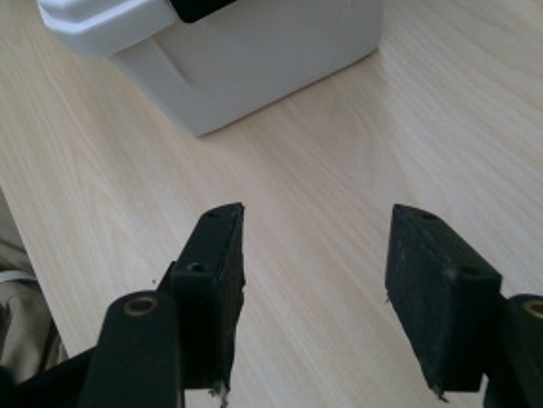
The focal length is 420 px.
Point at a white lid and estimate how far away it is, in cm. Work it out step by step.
Location: (103, 12)
Endpoints: (42, 16), (176, 16)
Size in the image = 176 - 42 = 134 px
True size ~ 6.0 cm
Distance from the camera = focal length * true size / size in the image = 420 * 6.0 / 134 = 18.8 cm
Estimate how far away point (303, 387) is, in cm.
24.3
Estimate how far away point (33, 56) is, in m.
0.38
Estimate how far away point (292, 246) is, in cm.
27.0
